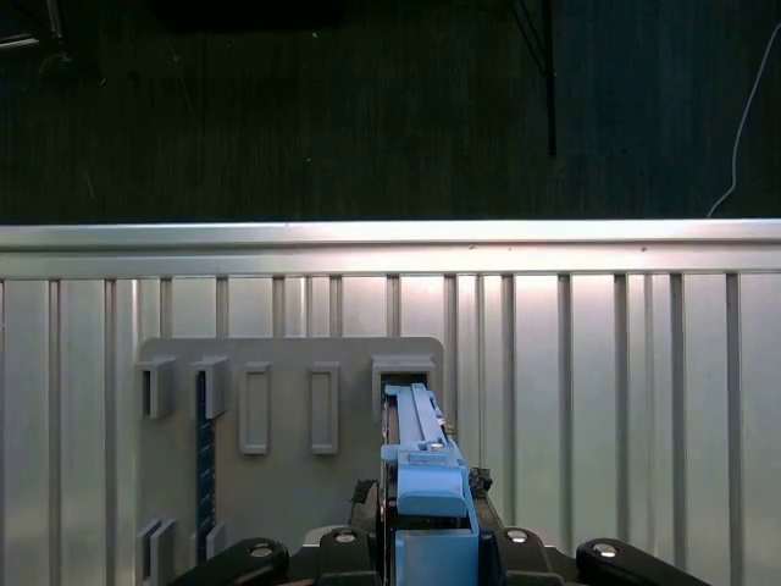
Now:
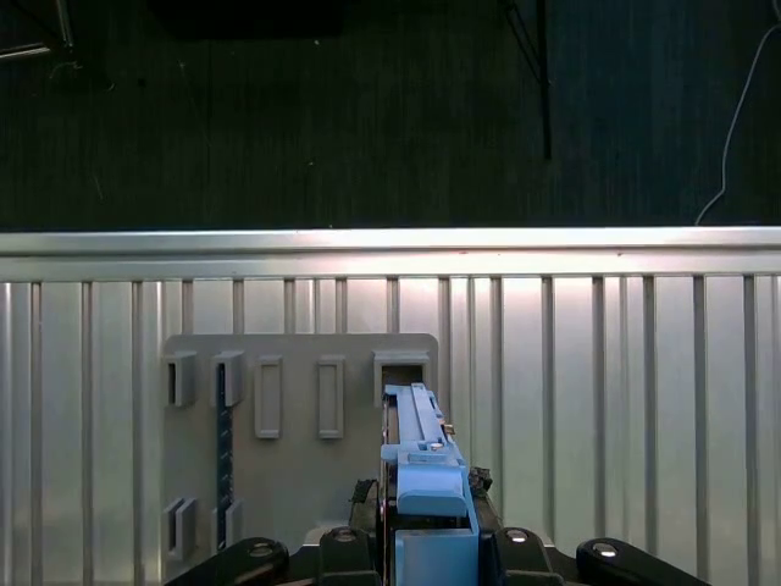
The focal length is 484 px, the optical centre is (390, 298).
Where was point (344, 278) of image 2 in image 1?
[339, 276]
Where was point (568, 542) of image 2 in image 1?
hidden
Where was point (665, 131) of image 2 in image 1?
[674, 126]
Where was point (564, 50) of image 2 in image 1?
[569, 43]
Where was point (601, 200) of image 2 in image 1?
[607, 198]
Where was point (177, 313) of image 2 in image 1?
[154, 314]
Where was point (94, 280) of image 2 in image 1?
[63, 278]
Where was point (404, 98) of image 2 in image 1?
[405, 92]
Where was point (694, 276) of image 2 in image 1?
[727, 273]
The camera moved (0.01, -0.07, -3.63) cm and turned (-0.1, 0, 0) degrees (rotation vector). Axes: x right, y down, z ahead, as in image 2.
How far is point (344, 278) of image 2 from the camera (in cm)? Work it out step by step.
Match in image 1: (339, 276)
Lens distortion: small
Corrected for the turn = (339, 276) rotated by (0.1, 0, 0) degrees = (339, 275)
Disparity in x = 339 - 344 = -5 px, too small to triangulate
Estimated depth ≈ 37.3 cm
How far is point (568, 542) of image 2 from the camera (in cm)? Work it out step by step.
Match in image 1: hidden, so can't triangulate
Estimated depth ≈ 36.9 cm
